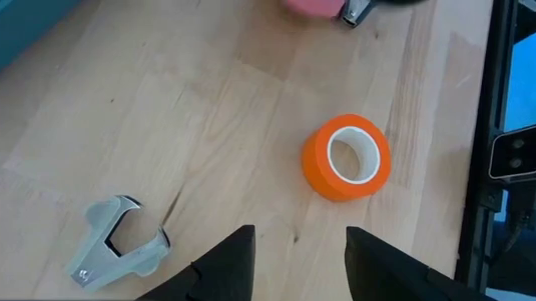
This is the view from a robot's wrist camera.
Input: how wide would u say the orange tape roll is
I need it in metres. Return JSON.
Output: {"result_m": 0.07}
Input: How far is the silver staple remover seen at column 99, row 265 away from the orange tape roll seen at column 349, row 129? I need it in metres. Return JSON.
Output: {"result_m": 0.18}
